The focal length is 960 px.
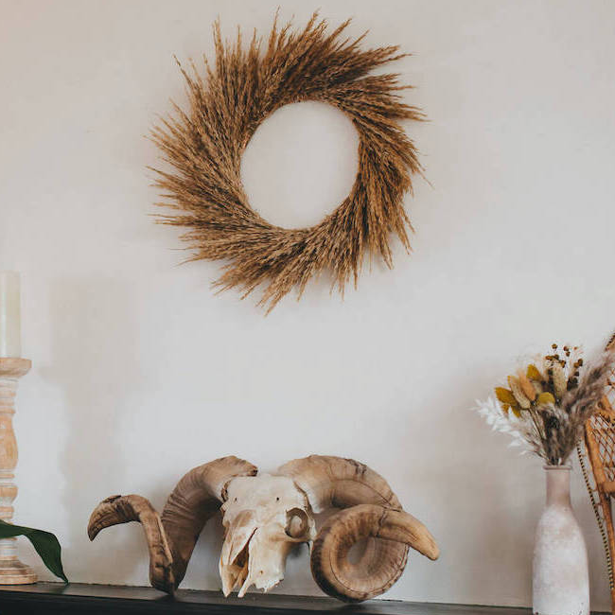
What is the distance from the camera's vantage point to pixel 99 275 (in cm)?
221

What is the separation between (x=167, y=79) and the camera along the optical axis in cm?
223

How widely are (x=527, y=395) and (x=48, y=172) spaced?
1275mm

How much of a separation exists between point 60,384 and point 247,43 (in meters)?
0.89

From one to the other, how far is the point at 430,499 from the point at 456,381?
237 mm

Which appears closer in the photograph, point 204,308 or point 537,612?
point 537,612

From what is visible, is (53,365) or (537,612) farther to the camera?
(53,365)

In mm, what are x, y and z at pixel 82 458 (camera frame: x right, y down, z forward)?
(-507, 340, 2166)

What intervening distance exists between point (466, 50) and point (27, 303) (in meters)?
1.16

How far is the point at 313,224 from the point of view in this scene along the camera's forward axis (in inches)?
81.1

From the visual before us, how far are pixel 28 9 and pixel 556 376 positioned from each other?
1.58 metres

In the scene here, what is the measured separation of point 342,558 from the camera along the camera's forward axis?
1679 millimetres

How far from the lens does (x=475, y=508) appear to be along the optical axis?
187 centimetres

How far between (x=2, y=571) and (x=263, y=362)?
0.70 m

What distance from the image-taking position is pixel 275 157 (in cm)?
211

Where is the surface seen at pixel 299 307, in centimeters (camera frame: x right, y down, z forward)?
(-2, 0, 205)

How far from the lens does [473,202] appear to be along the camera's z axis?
1948 mm

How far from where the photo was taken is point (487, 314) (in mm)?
1912

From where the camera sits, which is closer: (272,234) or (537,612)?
(537,612)

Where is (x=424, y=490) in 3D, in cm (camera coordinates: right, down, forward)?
(23, 36, 191)

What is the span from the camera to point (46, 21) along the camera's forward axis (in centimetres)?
236
